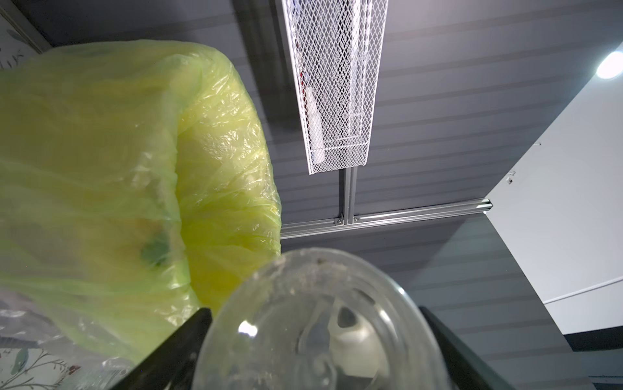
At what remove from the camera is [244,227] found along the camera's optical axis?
31.0 cm

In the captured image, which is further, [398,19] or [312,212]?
[312,212]

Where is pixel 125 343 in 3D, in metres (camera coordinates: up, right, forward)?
(-0.080, -0.107, 0.125)

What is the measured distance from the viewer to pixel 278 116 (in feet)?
1.506

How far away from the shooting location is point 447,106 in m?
0.470

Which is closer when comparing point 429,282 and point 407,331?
point 407,331

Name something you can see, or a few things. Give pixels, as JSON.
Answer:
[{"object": "clear glass jar", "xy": [317, 321]}]

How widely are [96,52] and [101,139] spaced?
0.075m

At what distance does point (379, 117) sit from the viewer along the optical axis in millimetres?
478

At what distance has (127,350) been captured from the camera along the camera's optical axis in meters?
0.129

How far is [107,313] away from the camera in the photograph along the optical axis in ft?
0.360

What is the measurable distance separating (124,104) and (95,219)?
5.5 cm

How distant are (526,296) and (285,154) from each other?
0.763m

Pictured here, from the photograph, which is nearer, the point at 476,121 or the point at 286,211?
the point at 476,121

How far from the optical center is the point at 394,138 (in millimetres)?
525

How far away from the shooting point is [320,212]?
0.755m

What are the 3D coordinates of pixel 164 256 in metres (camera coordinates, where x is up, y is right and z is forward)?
(-0.030, -0.075, 0.111)

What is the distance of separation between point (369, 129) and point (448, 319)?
0.570 metres
